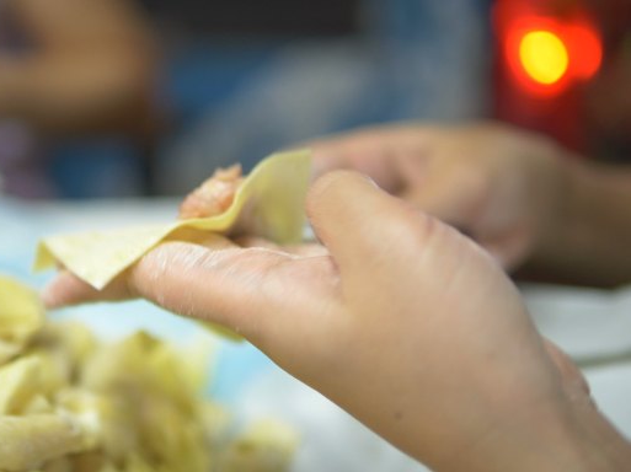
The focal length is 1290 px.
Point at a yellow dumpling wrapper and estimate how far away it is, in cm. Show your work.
Position in the image: (244, 216)
Edges: (35, 268), (305, 187)
Apparent size = √((305 − 35)² + (268 − 187)²) = 282 px
True size ≈ 7.5 cm
Distance from the camera = focal length × true size / apparent size = 1290 × 7.5 / 282 = 34.3 cm
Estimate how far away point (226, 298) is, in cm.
29.4
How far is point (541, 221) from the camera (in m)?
0.483
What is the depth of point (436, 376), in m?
0.277
